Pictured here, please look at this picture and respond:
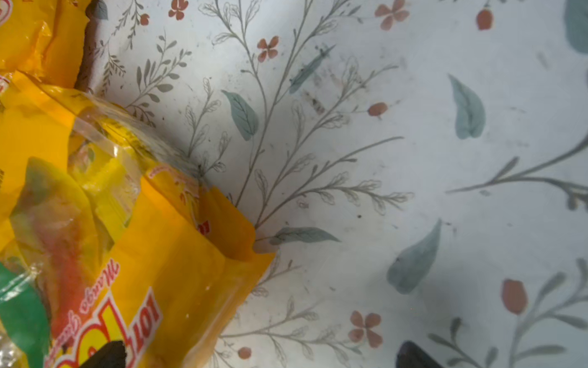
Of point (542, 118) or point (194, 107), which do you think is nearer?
point (542, 118)

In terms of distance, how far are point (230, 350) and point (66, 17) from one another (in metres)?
0.233

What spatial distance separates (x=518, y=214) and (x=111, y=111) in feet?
0.583

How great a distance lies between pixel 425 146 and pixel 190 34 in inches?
6.01

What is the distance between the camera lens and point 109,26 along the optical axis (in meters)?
0.209

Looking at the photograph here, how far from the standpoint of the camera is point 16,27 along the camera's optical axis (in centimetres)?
16.4

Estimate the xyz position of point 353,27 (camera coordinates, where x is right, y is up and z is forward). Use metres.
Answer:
(0.027, 0.070, 0.143)

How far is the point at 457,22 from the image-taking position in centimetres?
12.9

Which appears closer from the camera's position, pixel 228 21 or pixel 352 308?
pixel 352 308

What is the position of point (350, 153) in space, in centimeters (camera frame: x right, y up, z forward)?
(2.5, 1.3, 13.6)

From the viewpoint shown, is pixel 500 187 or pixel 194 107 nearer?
pixel 500 187

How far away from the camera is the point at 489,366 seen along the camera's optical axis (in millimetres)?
110

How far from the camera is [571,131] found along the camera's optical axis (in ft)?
0.368

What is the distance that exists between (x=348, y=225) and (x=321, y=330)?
47 millimetres

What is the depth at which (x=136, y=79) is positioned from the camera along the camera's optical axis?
0.192 m

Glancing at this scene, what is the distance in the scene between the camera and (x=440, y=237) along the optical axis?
12.0 centimetres

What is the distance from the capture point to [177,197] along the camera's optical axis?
0.351ft

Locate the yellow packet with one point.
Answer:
(117, 234)
